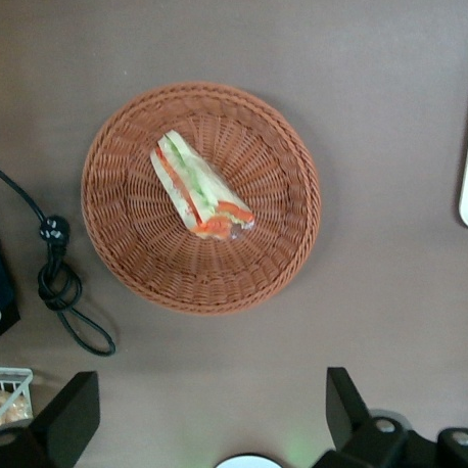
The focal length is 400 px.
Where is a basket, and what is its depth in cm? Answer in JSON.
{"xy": [186, 273], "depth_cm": 54.2}
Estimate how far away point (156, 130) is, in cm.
48.8
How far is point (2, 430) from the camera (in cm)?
10.4
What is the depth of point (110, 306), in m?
0.574
